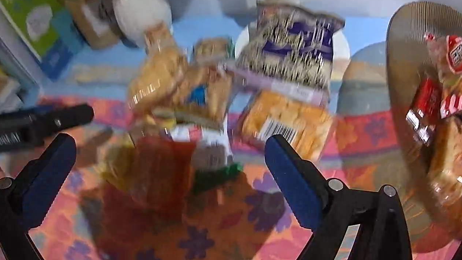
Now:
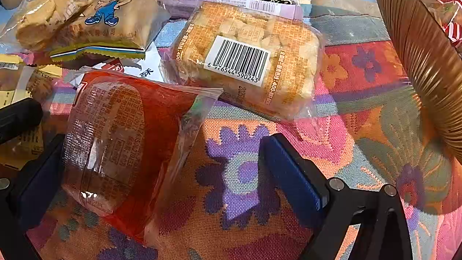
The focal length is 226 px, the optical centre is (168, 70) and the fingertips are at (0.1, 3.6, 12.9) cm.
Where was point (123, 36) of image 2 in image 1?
[210, 114]
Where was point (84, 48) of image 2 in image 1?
[181, 116]
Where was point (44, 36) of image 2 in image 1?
[151, 104]
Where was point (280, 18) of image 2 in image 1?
[309, 104]
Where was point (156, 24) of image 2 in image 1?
[230, 98]
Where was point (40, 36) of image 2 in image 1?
[149, 104]
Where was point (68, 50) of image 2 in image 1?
[168, 115]
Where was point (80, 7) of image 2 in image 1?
[177, 83]
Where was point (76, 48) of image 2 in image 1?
[175, 115]
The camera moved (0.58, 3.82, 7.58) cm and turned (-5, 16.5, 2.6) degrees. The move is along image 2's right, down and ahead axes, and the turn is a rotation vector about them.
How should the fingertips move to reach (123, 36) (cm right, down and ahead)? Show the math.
Match in image 1: (210, 114)
Lens distortion: small
With the camera's turn undone = (210, 114) rotated by (5, -16.5, -2.6) degrees = (146, 93)
Parallax in y = 93 - 36 = 57 px
Pixels from centre = 93 - 70 = 23 px
Depth = (focal length × move down - pixels from centre × move ahead) / parallax = (226 × 3.82 - 23 × 7.58) / 57 = (863.32 - 174.34) / 57 = 688.98 / 57 = 12.1 cm
Right of the camera = (x - centre x) × depth / focal length = (123 - 168) × 12.1 / 226 = -2.4 cm
Down from the camera = (y - centre y) × depth / focal length = (36 - 70) × 12.1 / 226 = -1.8 cm
Offset = (right, down, depth) - fingertips = (-2.4, -1.8, 12.1) - (0.1, 3.6, 12.9) = (-2.5, -5.4, -0.8) cm
Between the fingers? no
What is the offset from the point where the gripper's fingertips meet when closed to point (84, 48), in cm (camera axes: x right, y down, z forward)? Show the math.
Match in image 1: (181, 116)
Lens distortion: small
With the camera's turn undone = (181, 116) rotated by (5, -16.5, -2.6) degrees = (117, 97)
Parallax in y = 97 - 48 = 49 px
Pixels from centre = 97 - 70 = 27 px
Depth = (focal length × move down - pixels from centre × move ahead) / parallax = (226 × 3.82 - 27 × 7.58) / 49 = (863.32 - 204.66) / 49 = 658.66 / 49 = 13.4 cm
Right of the camera ≈ -5.3 cm
Down from the camera ≈ -1.4 cm
Offset = (right, down, depth) - fingertips = (-5.3, -1.4, 13.4) - (0.1, 3.6, 12.9) = (-5.4, -5.0, 0.5) cm
Between the fingers? no
